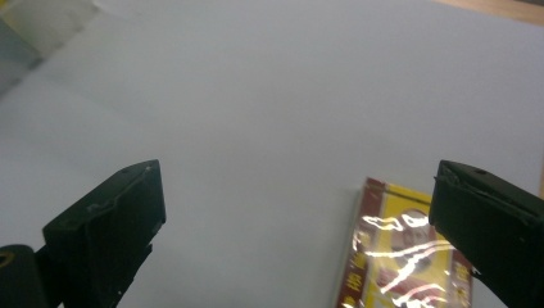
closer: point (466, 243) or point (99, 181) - Point (466, 243)
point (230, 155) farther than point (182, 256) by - 29 mm
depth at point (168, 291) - 163 mm
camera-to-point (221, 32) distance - 260 mm
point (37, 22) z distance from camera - 238 mm
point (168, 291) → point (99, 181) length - 95 mm
